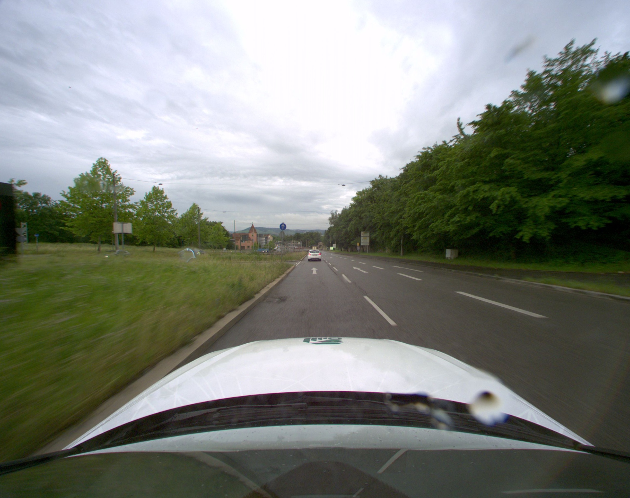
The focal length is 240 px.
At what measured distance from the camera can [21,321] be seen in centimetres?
298

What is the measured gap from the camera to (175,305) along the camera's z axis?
4411 mm

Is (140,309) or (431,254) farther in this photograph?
(431,254)

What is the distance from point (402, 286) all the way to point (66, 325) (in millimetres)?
8967

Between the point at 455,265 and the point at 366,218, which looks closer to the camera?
the point at 455,265

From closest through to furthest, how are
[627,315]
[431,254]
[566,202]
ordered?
[627,315]
[566,202]
[431,254]

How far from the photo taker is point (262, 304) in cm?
660

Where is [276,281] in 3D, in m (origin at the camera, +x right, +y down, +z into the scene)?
(-1.83, 1.45, 10.11)

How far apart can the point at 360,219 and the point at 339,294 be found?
5654 cm

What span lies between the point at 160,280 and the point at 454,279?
11381 millimetres

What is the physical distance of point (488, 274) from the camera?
11.5 m

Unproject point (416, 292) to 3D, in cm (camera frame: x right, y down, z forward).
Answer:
(320, 147, 780)

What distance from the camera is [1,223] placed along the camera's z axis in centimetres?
714

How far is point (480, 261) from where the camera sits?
57.2 ft

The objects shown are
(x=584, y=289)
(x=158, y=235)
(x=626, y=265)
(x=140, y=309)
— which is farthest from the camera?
(x=158, y=235)

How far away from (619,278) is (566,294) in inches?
147

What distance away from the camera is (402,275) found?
12.4 metres

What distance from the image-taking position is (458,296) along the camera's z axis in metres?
7.19

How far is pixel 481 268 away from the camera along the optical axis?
1380cm

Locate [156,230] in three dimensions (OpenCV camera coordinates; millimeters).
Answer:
(-32130, -3291, 46553)

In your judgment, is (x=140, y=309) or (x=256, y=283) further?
(x=256, y=283)

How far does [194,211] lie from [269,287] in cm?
6144

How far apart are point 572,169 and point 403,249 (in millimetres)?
23790
